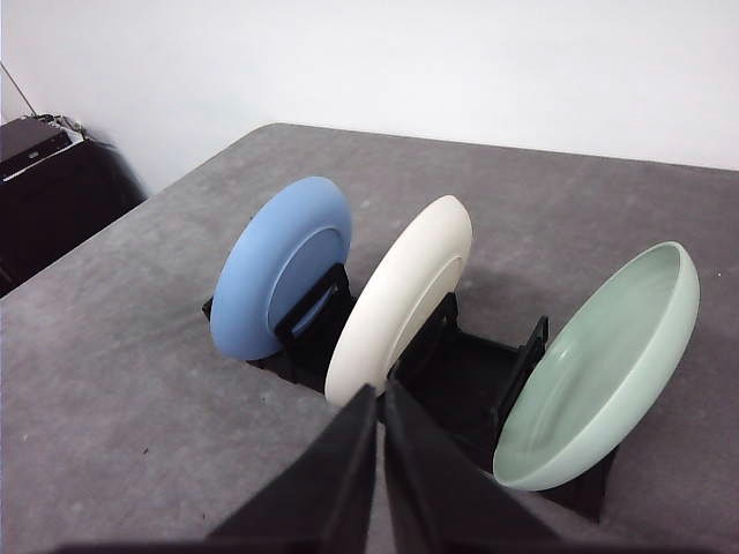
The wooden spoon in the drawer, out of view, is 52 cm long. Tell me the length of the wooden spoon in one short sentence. The wooden spoon is 52 cm long.
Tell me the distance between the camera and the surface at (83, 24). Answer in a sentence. The surface at (83, 24) appears at a camera distance of 136.1 cm.
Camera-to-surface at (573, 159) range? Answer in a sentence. From the viewpoint of this photo, the surface at (573, 159) is 73.8 cm away.
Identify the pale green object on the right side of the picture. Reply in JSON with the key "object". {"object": "plate"}
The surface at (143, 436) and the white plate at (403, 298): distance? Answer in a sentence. distance from the surface at (143, 436) to the white plate at (403, 298) is roughly 34.5 cm
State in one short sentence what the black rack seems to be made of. The black rack seems to be made of plastic.
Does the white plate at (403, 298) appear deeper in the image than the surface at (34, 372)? Nope
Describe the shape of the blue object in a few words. Round and shallow
